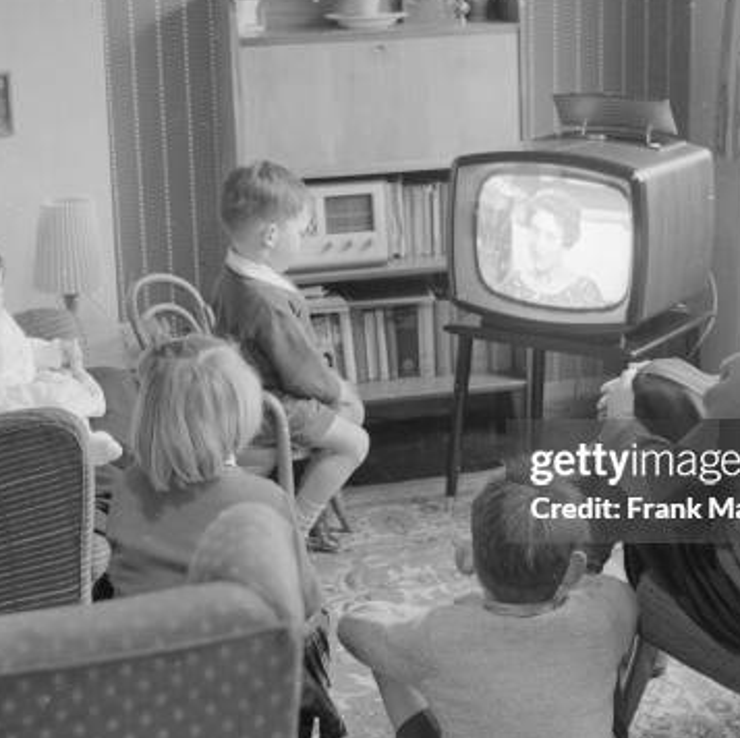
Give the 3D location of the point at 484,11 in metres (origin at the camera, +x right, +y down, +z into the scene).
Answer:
(0.33, -1.04, 5.17)

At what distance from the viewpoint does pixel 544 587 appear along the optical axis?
2781 mm

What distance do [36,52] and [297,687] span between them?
353 centimetres

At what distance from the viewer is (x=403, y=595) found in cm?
412

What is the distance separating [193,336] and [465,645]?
0.71m

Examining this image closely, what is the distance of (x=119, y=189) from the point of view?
5094 millimetres

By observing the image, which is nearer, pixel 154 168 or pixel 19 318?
pixel 19 318

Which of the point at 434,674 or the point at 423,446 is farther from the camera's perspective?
the point at 423,446

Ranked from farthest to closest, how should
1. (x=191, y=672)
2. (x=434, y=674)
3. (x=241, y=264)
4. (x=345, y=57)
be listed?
(x=345, y=57) → (x=241, y=264) → (x=434, y=674) → (x=191, y=672)

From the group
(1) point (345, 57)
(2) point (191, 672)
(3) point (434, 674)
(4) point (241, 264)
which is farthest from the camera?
(1) point (345, 57)

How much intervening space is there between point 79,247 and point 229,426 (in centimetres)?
192

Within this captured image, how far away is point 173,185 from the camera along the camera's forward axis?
5.14 m

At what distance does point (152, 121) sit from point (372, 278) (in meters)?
0.77

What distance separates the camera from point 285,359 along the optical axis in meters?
3.96

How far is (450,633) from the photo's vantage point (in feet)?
9.17

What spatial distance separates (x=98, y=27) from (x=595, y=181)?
154cm

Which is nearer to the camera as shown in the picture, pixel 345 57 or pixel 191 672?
pixel 191 672

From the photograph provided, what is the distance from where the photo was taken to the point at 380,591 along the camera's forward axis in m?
4.14

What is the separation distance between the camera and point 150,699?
1513mm

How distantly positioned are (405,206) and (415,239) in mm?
102

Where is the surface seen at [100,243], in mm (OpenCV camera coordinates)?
(-726, -338, 4814)

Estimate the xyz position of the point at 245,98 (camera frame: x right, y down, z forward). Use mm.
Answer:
(-335, -729, 4788)

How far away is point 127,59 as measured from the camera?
5007 millimetres
